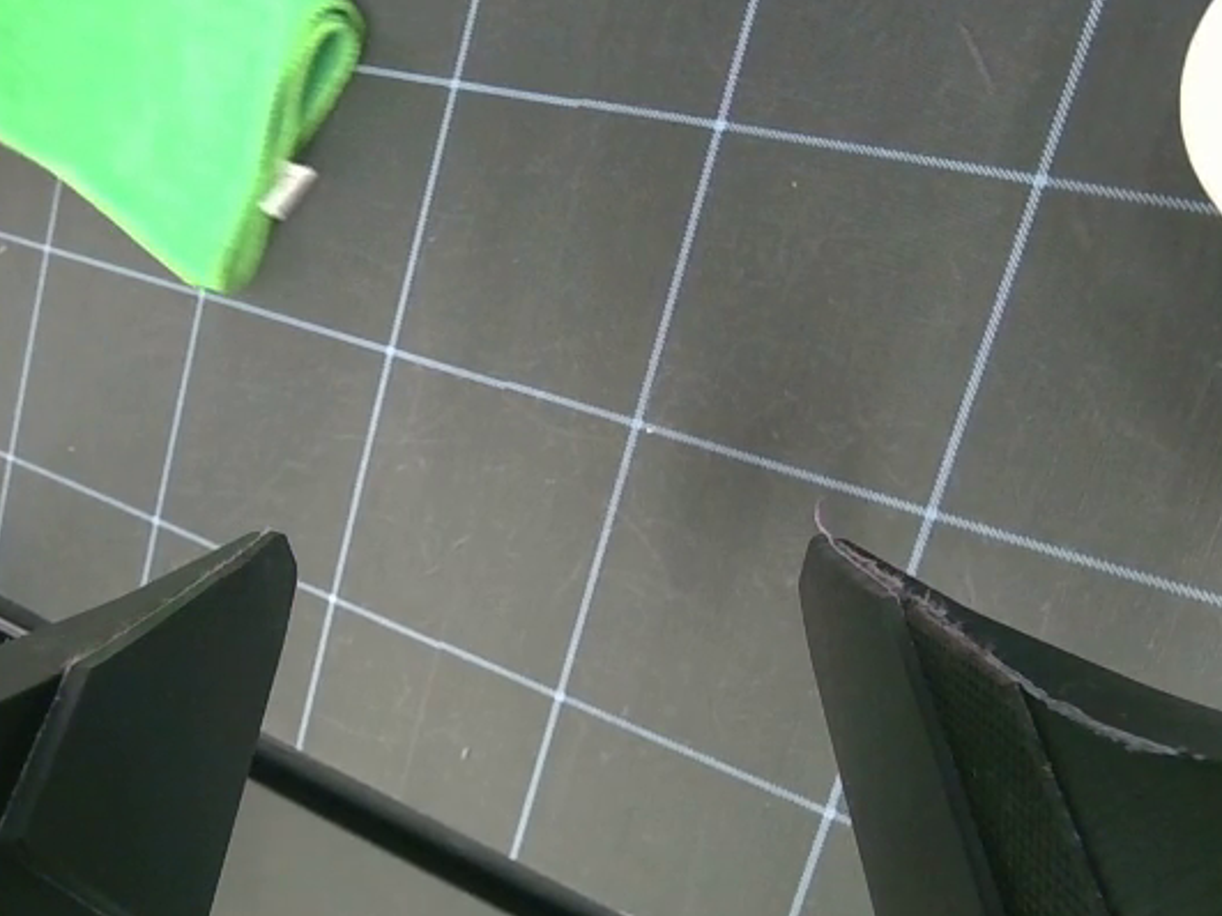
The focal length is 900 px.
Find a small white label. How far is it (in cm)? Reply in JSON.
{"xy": [295, 176], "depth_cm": 38.0}
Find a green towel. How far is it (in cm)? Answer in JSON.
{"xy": [148, 47], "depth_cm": 38.3}
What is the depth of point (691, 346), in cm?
32.0
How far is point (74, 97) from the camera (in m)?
0.398
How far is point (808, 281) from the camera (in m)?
0.304
